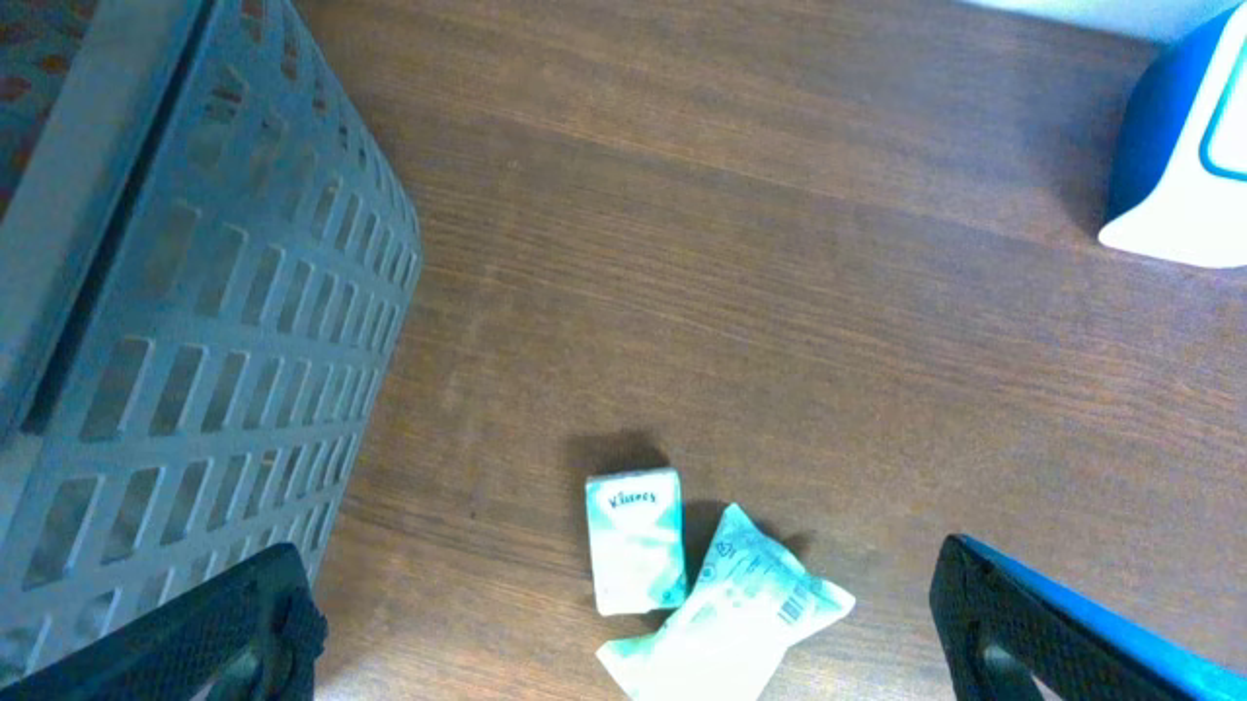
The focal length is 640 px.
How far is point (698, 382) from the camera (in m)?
0.389
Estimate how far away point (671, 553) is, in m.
0.349
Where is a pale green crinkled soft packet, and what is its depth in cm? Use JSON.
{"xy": [731, 614], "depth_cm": 35.1}
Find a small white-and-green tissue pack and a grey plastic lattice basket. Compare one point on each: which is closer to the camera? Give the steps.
Small white-and-green tissue pack: at (638, 542), depth ≈ 34.9 cm
Grey plastic lattice basket: at (176, 333), depth ≈ 17.8 cm
Comparison: 17.8 < 34.9
Closer: grey plastic lattice basket
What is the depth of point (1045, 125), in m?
0.404
